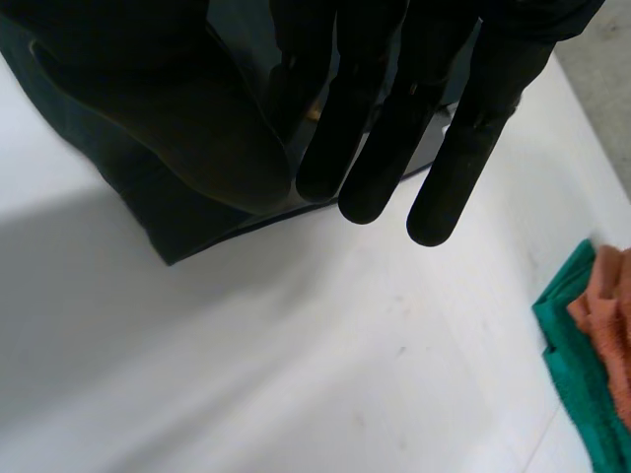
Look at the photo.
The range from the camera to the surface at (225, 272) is two hundred eight millimetres.
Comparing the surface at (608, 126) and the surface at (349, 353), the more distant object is the surface at (608, 126).
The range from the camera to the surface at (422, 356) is two hundred sixty-five millimetres.
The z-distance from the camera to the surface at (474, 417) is two hundred seventy-five millimetres.
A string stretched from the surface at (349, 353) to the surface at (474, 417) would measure one hundred eighteen millimetres.
